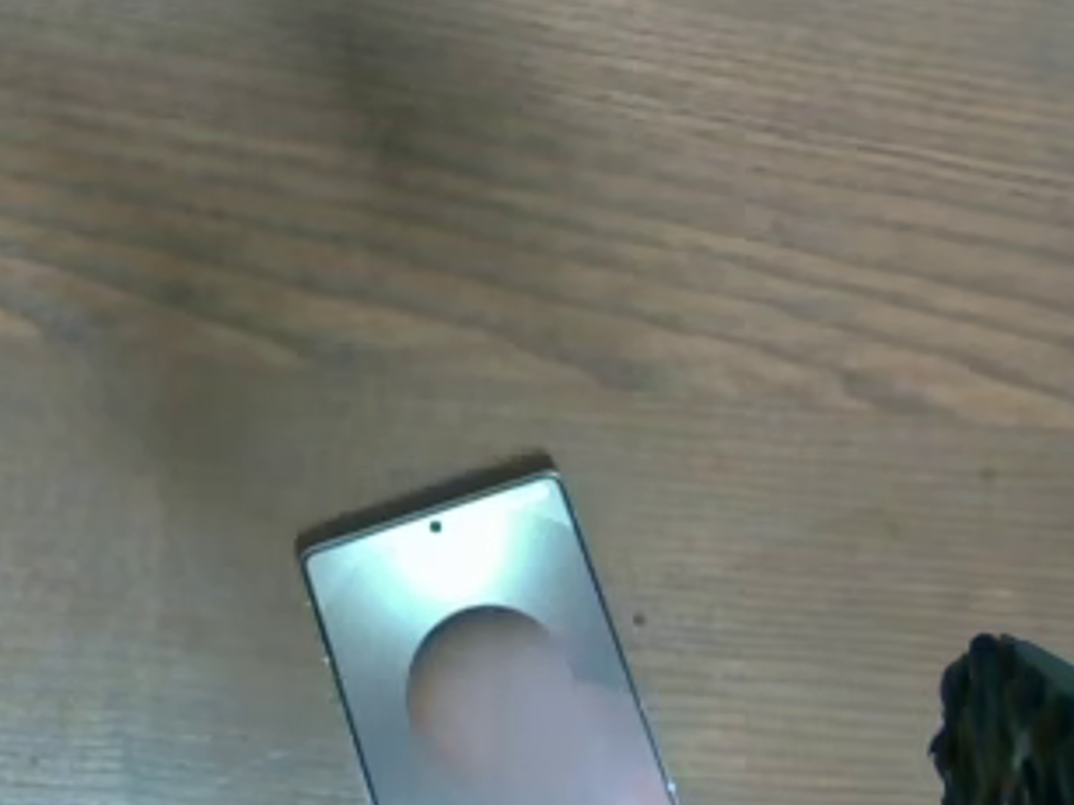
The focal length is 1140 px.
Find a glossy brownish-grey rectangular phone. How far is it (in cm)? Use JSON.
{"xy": [523, 789], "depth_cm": 29.1}
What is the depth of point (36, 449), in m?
0.30
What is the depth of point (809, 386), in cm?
34.9
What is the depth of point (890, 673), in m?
0.33
